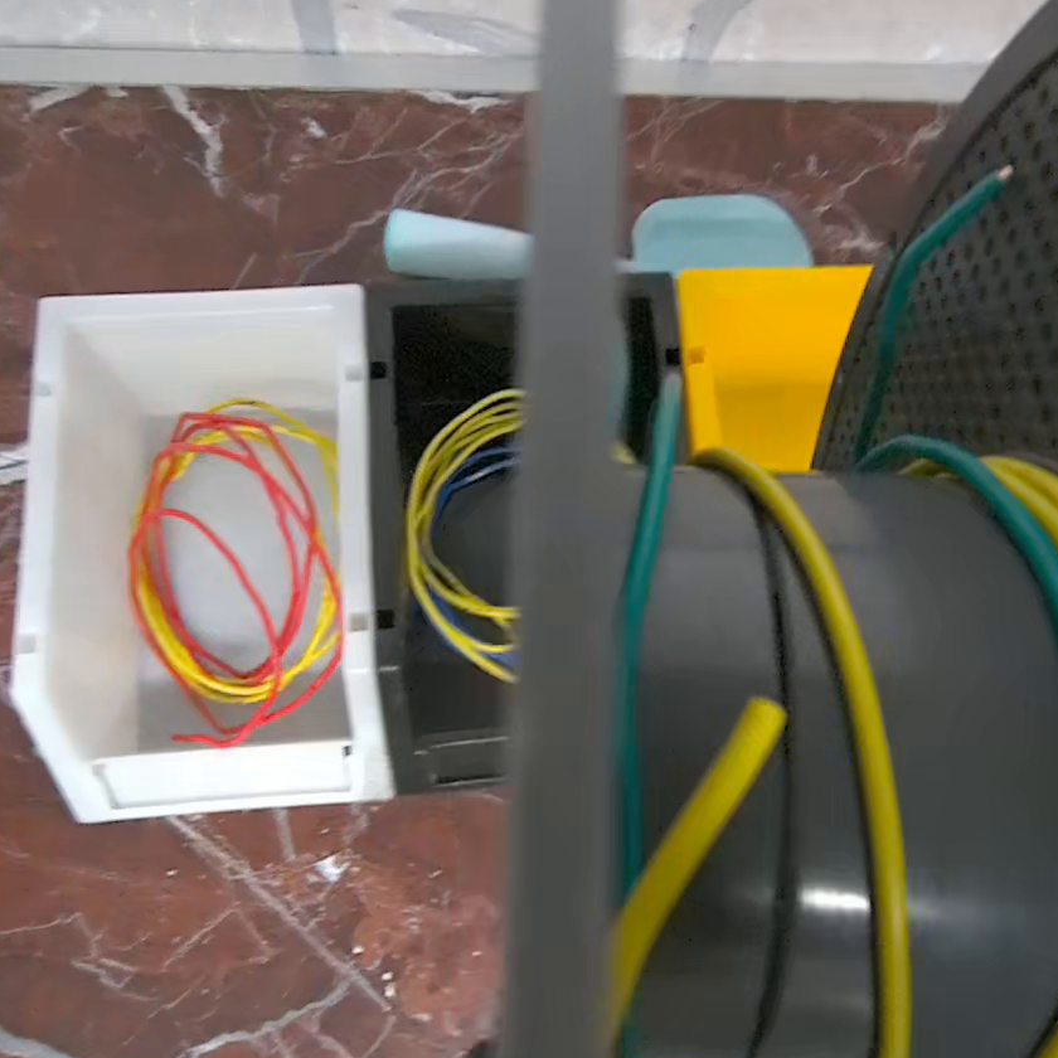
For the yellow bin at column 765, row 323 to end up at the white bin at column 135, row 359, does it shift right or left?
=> left
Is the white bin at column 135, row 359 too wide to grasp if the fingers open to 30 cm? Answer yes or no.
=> No.
